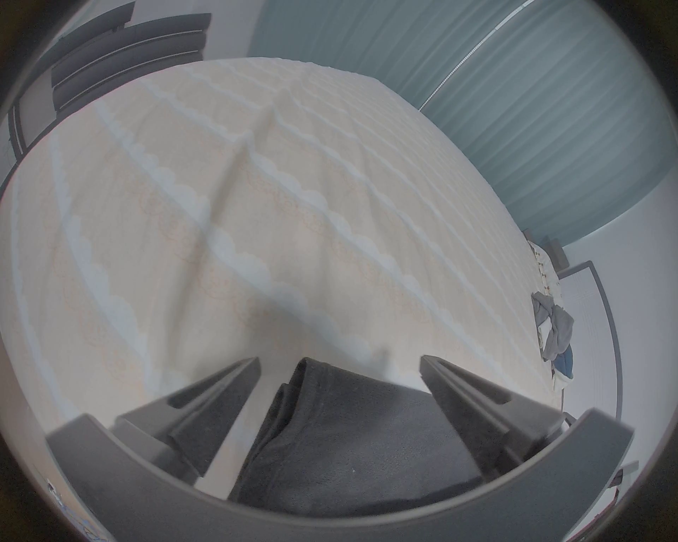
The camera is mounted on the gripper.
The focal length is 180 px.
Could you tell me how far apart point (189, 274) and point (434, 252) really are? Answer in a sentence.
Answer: Measured in 3D, the distance from point (189, 274) to point (434, 252) is 23.0cm.
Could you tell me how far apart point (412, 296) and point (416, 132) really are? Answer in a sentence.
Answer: Measured in 3D, the distance from point (412, 296) to point (416, 132) is 51.3cm.
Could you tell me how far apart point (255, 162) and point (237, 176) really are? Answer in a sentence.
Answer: Measured in 3D, the distance from point (255, 162) to point (237, 176) is 2.6cm.
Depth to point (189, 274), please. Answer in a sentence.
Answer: Point (189, 274) has a depth from the camera of 8.5cm.
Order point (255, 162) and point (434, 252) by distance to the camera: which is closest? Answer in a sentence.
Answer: Comparing how far point (255, 162) and point (434, 252) are from the camera, the nearer is point (255, 162).
